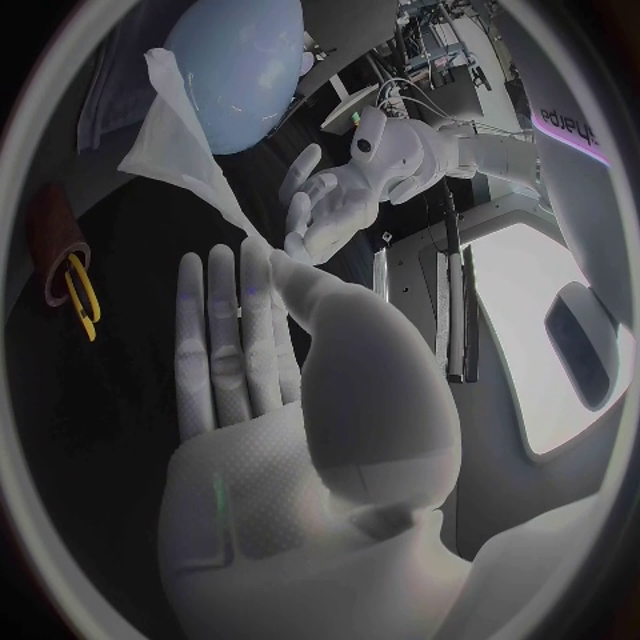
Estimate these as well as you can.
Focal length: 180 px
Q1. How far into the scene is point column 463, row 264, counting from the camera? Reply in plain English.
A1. Estimated at 0.48 metres.

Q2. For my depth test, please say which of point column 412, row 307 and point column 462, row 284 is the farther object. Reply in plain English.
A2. I'd go with point column 412, row 307.

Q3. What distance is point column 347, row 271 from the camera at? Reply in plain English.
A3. That's 1.74 metres.

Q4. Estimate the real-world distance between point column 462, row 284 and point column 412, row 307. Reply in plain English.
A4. Straight line: 1.49 metres.

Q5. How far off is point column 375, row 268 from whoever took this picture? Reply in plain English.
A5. Maybe 2.60 metres.

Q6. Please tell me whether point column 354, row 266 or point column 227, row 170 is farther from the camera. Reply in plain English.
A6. Looks like point column 354, row 266.

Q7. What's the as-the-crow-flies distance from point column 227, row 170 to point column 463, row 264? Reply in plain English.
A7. Around 1.03 metres.

